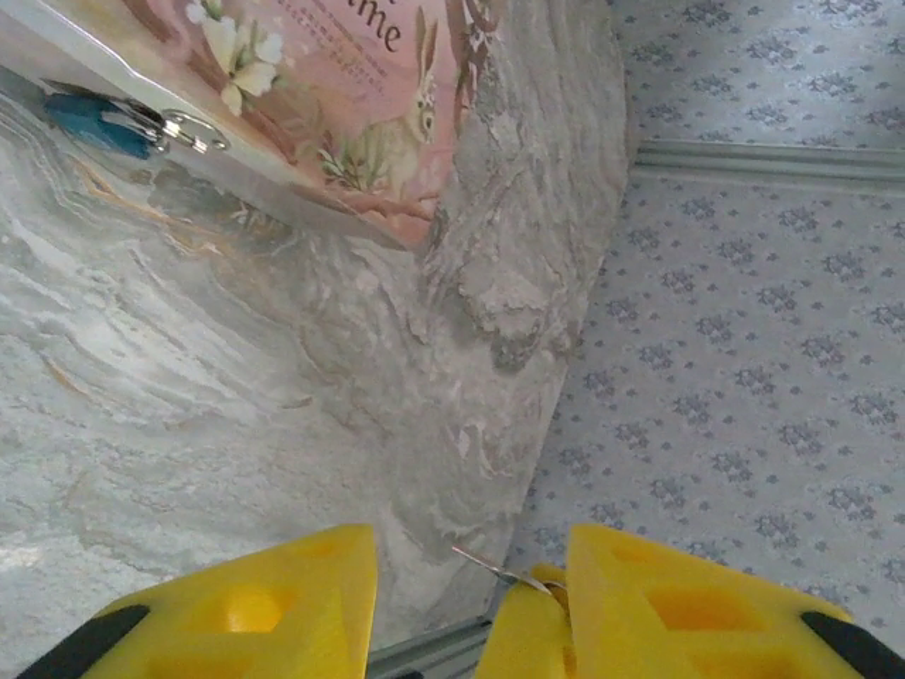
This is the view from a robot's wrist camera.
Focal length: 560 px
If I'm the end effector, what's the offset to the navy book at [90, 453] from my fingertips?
This photo doesn't show any navy book.
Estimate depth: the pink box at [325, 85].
approx. 20.4 cm
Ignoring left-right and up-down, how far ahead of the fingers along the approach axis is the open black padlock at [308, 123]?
I can't see the open black padlock here.
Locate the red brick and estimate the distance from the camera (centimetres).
This image doesn't seem to have a red brick in it.
